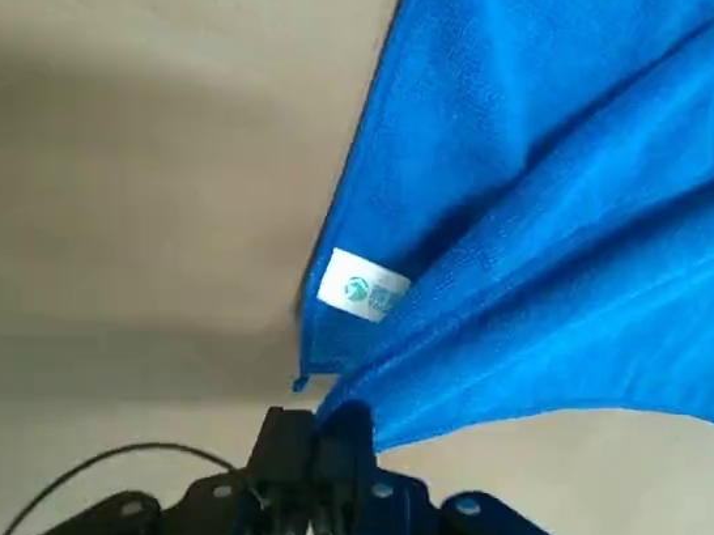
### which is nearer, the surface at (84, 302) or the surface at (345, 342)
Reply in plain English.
The surface at (84, 302) is closest.

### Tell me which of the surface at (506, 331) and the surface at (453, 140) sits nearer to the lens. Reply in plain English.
The surface at (453, 140) is closer.

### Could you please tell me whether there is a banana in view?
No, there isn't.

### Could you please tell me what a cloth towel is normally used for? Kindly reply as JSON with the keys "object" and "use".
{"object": "cloth towel", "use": "drying or wiping things"}

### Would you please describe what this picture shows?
A dark gripper is holding a blue cloth with a white label by its edge, above a plain beige surface.

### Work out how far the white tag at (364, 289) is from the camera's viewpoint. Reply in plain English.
Roughly 20.2 centimetres.

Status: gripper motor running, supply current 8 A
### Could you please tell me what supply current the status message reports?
The reported supply current is 8 A.

